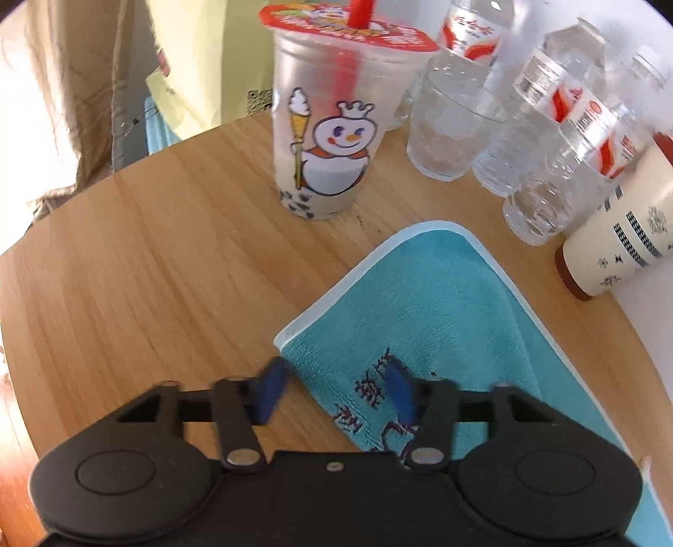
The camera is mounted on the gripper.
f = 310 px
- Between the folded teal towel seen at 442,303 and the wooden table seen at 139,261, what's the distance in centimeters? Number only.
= 20.7
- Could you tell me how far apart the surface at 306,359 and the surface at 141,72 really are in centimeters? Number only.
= 67.5
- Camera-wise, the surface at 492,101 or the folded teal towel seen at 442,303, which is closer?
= folded teal towel seen at 442,303
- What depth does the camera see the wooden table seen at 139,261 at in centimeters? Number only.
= 18.6
